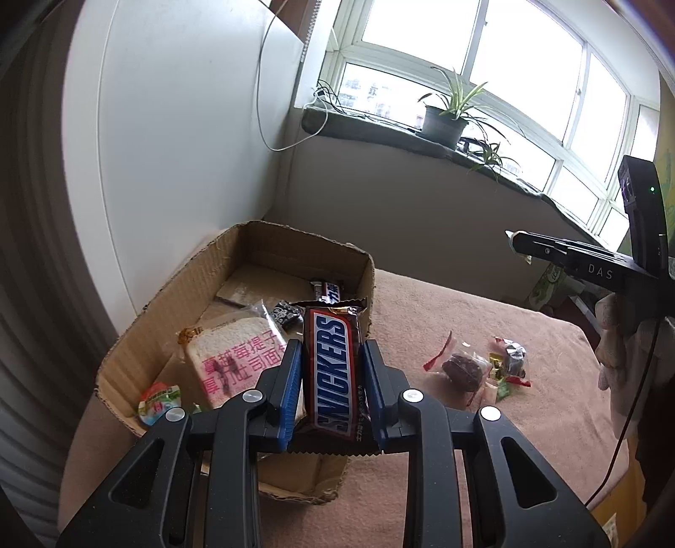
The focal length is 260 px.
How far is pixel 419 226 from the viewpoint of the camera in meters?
0.781

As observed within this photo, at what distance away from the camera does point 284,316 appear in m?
0.261

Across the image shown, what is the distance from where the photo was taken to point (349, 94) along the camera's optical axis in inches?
46.10

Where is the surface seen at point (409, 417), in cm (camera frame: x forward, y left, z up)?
(6.9, -2.4, -4.2)

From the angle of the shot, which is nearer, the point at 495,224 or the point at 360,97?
the point at 495,224

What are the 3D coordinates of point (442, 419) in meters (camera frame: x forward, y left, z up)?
(0.063, -0.032, -0.041)

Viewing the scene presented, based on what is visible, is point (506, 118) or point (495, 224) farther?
point (506, 118)

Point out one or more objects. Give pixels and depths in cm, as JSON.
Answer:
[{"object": "cardboard box", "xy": [126, 350], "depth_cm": 14.2}, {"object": "wrapped bread", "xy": [234, 358], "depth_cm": 17.7}]

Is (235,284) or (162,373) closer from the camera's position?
(162,373)

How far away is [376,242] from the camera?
2.715 ft

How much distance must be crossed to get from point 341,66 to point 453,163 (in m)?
0.946

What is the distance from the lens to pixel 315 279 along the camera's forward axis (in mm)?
324

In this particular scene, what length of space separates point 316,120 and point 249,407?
0.725m

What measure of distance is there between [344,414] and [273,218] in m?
0.795

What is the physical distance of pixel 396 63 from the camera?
1.003 m

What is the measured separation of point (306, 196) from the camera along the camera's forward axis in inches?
29.94

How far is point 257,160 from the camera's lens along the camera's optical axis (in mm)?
510

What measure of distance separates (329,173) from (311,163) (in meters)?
0.060
